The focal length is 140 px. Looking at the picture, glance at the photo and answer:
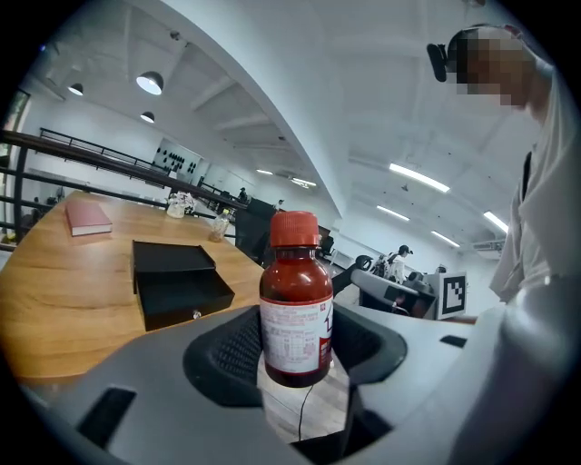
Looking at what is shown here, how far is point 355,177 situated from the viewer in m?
4.34

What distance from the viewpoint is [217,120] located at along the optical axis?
3.87 metres

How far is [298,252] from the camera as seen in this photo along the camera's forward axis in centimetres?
7.7

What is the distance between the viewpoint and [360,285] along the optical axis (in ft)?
0.60

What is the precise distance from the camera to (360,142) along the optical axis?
273.2cm

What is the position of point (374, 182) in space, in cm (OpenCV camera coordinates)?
(277.3, -175.0, 404.2)

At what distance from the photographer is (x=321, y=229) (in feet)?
19.84

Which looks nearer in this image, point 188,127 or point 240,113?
point 240,113

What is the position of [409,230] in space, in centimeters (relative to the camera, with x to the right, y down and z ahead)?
(492.7, -16.2, 469.4)

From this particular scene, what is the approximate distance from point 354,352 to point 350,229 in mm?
6121

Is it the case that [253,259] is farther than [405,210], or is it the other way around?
[405,210]

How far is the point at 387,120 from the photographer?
71.33 inches

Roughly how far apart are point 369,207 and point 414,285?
6.28 meters

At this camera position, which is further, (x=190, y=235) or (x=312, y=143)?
(x=312, y=143)

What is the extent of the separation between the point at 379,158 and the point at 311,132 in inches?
88.16

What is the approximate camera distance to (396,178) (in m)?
3.26

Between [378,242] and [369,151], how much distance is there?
372.0 cm

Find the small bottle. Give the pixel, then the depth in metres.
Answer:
[296,304], 0.069 metres
